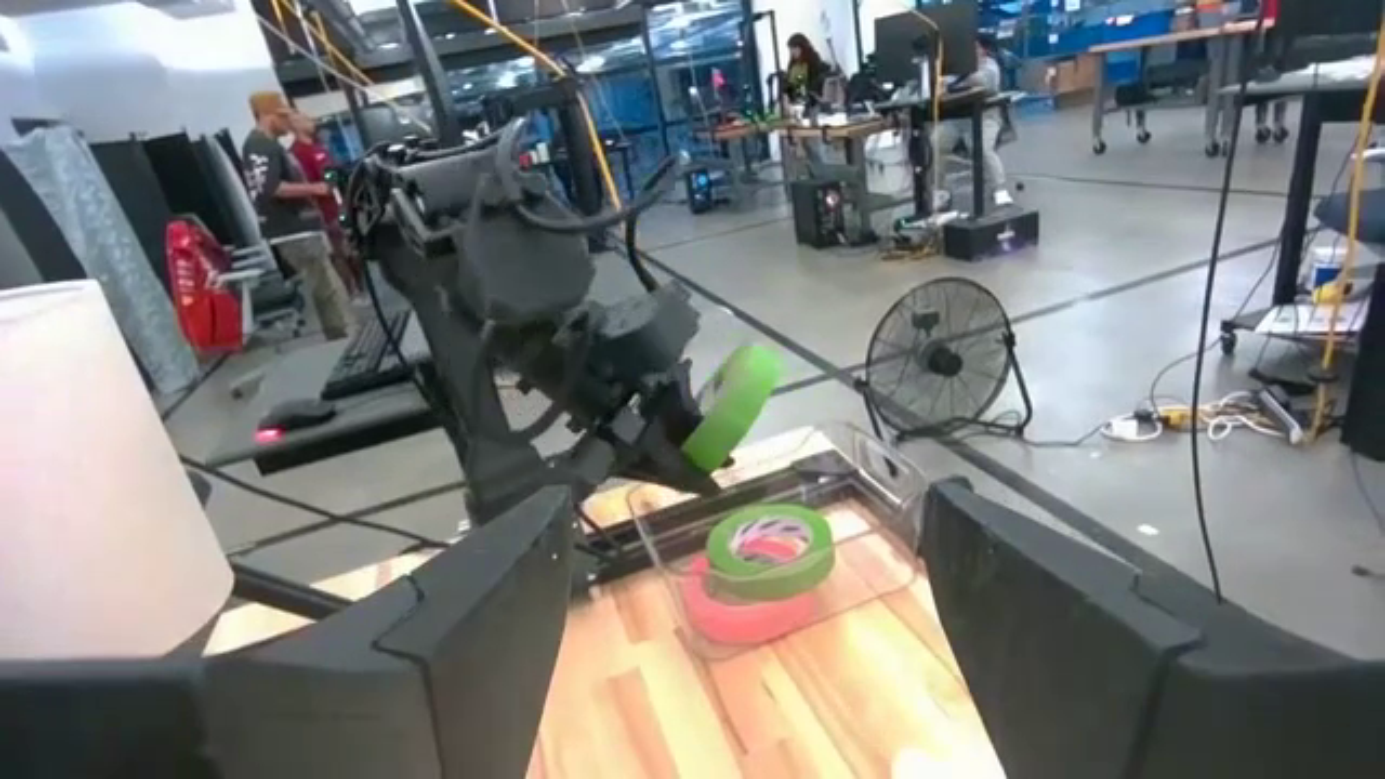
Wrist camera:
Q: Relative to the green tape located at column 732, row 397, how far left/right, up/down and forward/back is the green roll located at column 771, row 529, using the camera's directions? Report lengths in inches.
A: 1.9 inches right; 4.8 inches down; 7.5 inches forward
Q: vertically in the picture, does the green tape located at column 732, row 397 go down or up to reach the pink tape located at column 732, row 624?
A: Down
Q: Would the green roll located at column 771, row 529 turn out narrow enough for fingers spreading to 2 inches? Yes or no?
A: No
